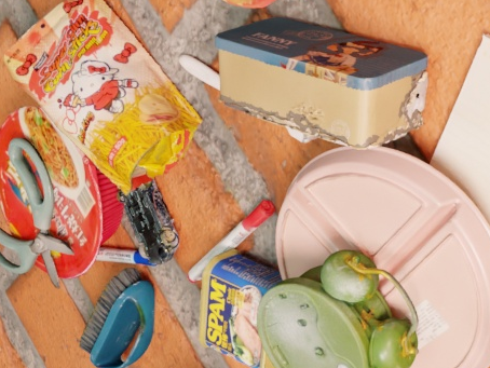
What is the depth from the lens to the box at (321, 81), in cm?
80.7
